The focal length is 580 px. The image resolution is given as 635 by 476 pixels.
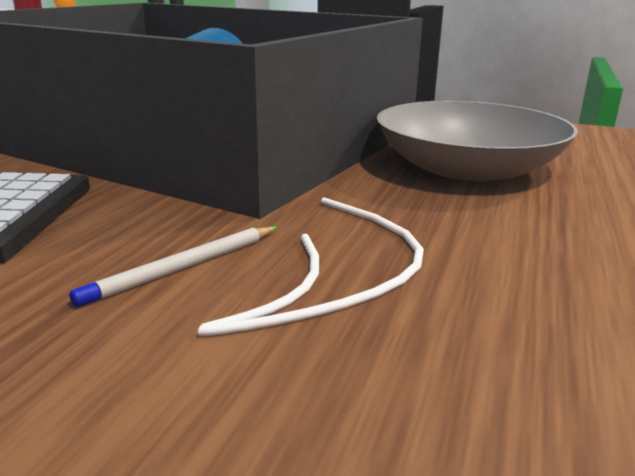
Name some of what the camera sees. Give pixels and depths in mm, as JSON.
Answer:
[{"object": "bowl", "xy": [475, 132], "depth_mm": 592}, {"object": "pen", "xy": [164, 266], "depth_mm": 340}]

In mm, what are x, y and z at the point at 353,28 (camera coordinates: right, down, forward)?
(30, -177, 493)

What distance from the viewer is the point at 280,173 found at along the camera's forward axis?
435mm

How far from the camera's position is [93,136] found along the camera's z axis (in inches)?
19.05

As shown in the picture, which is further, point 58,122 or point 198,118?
point 58,122

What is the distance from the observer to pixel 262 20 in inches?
27.43

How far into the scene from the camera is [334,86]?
1.568 ft

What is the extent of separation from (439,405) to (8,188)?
348 millimetres

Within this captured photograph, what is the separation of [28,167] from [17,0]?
205.1 centimetres

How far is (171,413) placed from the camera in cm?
24.0

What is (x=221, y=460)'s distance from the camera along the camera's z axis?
0.713 feet

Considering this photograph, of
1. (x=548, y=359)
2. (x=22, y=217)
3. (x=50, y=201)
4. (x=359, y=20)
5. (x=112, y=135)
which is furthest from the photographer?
(x=359, y=20)

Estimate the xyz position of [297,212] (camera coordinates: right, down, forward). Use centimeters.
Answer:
(-1.5, -1.9, 43.8)

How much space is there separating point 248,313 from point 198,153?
0.175m

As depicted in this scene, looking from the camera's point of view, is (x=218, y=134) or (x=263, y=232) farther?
(x=218, y=134)

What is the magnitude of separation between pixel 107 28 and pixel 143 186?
1.204 ft

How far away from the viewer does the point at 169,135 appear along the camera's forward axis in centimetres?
44.0

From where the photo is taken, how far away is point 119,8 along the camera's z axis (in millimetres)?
748
